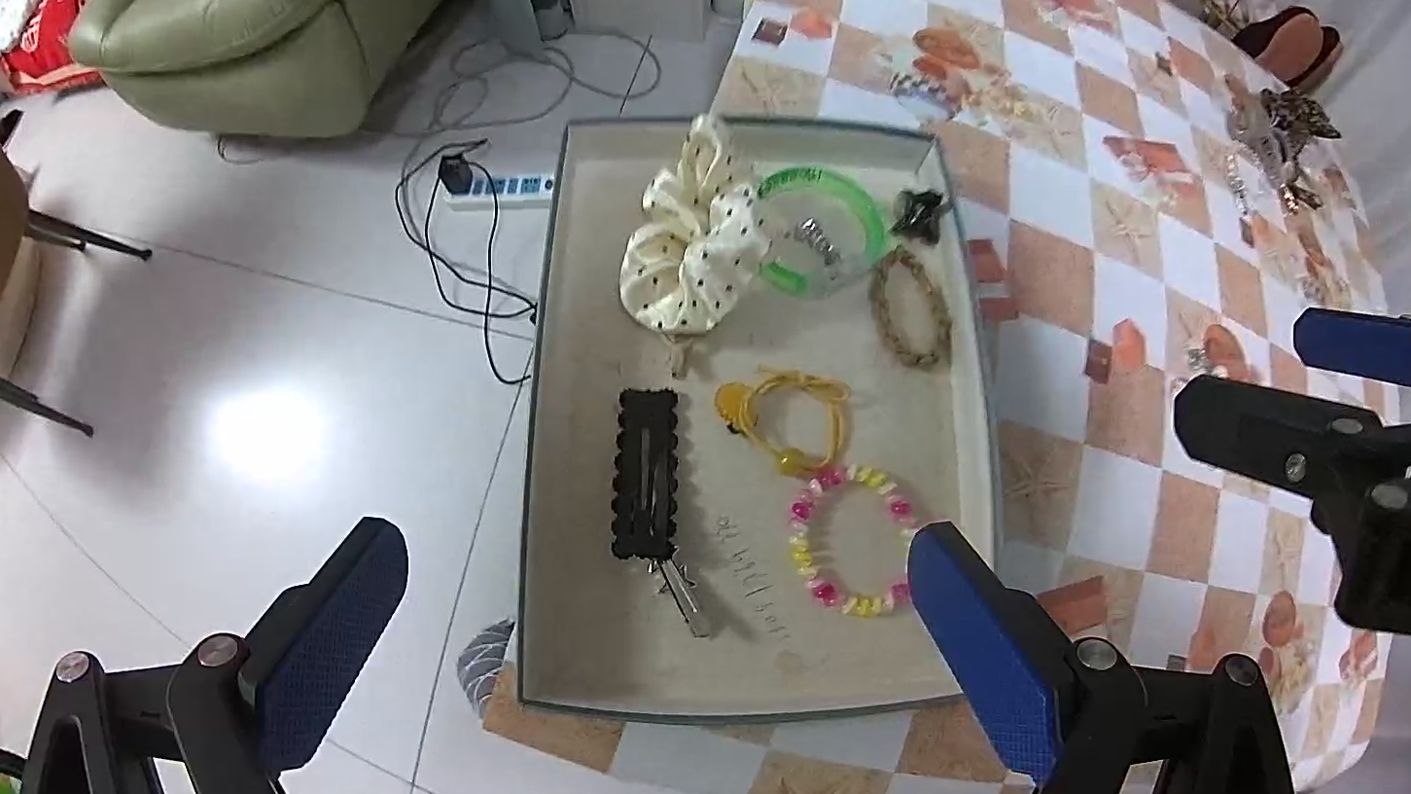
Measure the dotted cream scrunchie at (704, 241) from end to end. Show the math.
Physical size ≈ 9.2 cm
Edges: (638, 322), (747, 166)
Apparent size = sqrt((747 - 638)^2 + (322 - 166)^2) = 190 px
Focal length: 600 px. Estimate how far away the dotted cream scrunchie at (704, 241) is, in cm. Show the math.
Distance = focal length * physical size / apparent size = 600 * 9.2 / 190 = 29.1 cm
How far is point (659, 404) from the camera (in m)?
0.281
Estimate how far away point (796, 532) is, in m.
0.260
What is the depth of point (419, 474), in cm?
85.4
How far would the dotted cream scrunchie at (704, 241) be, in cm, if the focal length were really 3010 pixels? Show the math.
Distance = focal length * physical size / apparent size = 3010 * 9.2 / 190 = 145.7 cm
